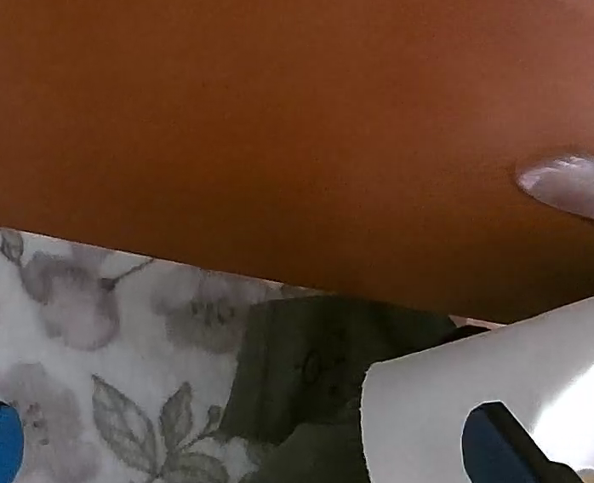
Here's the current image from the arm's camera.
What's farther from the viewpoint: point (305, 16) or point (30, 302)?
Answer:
Looks like point (30, 302).
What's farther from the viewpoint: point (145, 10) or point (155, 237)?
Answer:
Looks like point (155, 237).
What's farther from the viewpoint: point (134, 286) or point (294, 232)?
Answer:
Looks like point (134, 286).
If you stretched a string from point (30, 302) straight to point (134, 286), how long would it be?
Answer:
Around 5.9 cm, point to point.
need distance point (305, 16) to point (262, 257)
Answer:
Best guess: 7.8 cm.
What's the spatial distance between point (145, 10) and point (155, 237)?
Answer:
Best guess: 7.1 cm.
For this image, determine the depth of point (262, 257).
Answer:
It's 15.5 cm away.
